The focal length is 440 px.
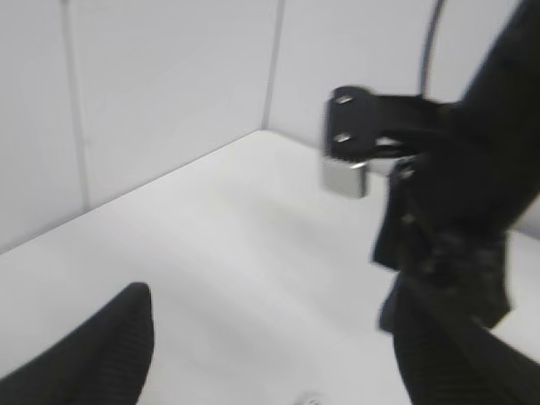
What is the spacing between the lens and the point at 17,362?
1.187ft

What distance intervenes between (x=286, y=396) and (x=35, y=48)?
381 mm

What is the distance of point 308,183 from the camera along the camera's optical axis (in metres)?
0.697

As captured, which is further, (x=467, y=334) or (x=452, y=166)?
(x=452, y=166)

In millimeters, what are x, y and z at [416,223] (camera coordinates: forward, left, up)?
(259, -86, -12)

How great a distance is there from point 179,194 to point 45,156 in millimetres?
191

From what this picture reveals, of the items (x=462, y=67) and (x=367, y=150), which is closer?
(x=367, y=150)

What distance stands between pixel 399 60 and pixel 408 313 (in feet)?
2.055

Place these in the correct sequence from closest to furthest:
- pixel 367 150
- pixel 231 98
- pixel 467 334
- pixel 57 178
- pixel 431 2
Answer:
pixel 467 334 → pixel 367 150 → pixel 57 178 → pixel 431 2 → pixel 231 98

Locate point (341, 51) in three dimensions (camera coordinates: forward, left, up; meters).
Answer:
(0.705, -0.116, 0.247)

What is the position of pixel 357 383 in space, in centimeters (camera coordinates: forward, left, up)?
(40.0, -7.8, -16.0)

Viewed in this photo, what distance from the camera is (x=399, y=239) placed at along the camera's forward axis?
0.892 feet

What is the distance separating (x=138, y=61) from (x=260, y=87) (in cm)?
30.8

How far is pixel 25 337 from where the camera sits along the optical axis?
382mm

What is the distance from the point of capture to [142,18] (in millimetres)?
487

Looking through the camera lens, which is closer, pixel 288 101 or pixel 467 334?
pixel 467 334

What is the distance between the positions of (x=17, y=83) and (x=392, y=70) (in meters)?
0.513

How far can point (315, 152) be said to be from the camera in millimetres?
797

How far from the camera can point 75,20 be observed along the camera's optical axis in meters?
0.417

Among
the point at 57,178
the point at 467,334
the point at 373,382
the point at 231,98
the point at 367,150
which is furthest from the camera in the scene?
the point at 231,98

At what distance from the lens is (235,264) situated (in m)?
0.508

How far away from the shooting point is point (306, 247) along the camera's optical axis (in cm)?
55.6

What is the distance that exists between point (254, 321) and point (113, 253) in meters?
0.177
